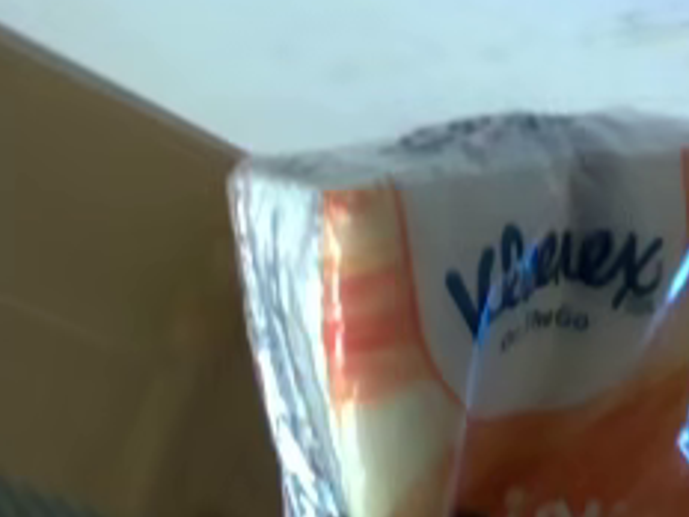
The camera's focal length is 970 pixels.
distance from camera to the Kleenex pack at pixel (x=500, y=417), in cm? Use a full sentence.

Along the camera's viewing axis, the Kleenex pack at pixel (x=500, y=417) is 9.0 cm out.

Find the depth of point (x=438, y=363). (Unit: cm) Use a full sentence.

The z-distance from the camera to point (x=438, y=363) is 8.5 cm.

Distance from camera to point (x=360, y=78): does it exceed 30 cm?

Yes.

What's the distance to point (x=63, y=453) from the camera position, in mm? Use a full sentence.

The estimated depth of point (x=63, y=453) from the camera is 929 mm.

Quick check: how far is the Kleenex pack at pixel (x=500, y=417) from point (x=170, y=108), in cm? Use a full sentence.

The actual distance between the Kleenex pack at pixel (x=500, y=417) and point (x=170, y=108) is close to 88.9 cm.

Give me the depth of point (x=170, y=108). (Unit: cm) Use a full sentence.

Point (x=170, y=108) has a depth from the camera of 94.5 cm.

